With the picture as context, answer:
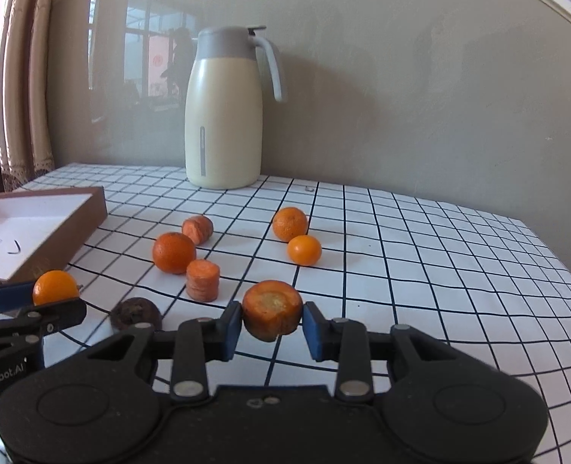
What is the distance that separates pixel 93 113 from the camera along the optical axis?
56.1cm

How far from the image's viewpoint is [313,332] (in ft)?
0.335

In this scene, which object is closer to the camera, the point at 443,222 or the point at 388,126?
the point at 443,222

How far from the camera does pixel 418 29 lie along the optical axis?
0.382 m

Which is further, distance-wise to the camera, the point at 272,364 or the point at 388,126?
the point at 388,126

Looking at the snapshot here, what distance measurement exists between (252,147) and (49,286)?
376 mm

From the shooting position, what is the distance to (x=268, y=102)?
19.57 inches

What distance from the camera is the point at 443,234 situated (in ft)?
1.245

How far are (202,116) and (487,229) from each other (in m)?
0.521

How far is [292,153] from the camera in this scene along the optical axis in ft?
1.762

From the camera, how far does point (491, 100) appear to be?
1.333 feet

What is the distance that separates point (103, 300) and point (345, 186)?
43.7cm

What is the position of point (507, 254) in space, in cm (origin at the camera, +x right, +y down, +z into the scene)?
(34.8, 3.1, 34.0)

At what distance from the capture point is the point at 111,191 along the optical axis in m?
0.438

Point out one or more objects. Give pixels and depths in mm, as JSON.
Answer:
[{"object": "carrot chunk", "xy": [272, 310], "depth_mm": 126}]

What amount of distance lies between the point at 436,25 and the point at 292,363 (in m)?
0.590

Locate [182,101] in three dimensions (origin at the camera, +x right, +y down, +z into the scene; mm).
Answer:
(-215, -279, 525)

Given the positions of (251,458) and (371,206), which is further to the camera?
(371,206)
